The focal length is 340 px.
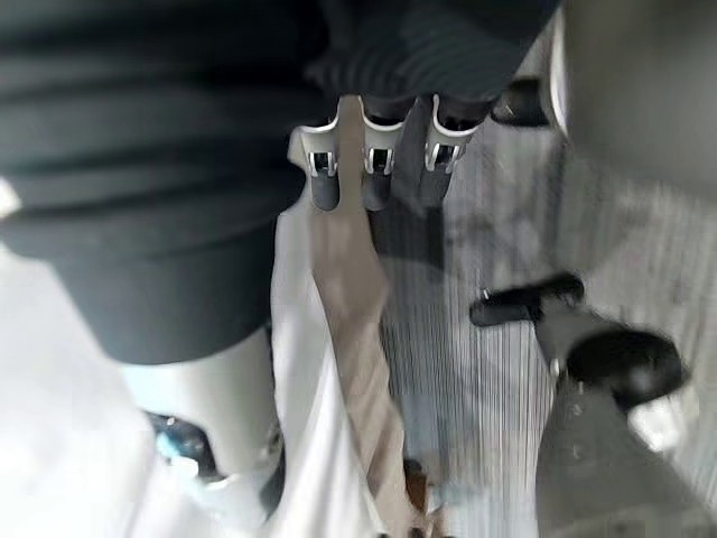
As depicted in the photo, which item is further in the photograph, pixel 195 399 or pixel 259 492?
pixel 259 492

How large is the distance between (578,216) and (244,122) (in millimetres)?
701

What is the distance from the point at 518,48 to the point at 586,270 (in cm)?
70.9

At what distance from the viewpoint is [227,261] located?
0.208 ft

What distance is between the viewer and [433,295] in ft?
2.499

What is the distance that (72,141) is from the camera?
0.046 m

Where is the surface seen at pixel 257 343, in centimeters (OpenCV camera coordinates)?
(-2.2, 1.5, 8.1)

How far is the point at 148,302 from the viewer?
0.201 feet

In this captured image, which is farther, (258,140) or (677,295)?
(677,295)

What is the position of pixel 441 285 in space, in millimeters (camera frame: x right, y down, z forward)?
(203, 7, 743)

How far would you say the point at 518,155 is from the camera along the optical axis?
596 millimetres

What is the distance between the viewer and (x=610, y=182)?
0.563 m

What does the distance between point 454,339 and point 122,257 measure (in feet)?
2.616

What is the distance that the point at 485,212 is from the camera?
2.117 ft

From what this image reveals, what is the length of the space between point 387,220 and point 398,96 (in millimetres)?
676

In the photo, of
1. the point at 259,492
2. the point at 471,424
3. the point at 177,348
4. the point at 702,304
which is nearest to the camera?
the point at 177,348

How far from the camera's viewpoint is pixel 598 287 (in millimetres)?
643

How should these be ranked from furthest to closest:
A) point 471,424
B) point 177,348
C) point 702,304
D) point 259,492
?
point 471,424 > point 702,304 > point 259,492 > point 177,348

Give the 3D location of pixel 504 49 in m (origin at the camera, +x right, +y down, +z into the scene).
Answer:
(0.028, -0.042, 0.062)

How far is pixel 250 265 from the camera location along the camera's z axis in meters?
0.067

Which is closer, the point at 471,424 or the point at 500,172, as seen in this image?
the point at 500,172

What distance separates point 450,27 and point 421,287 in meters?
0.726

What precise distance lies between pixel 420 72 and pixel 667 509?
29.2 centimetres
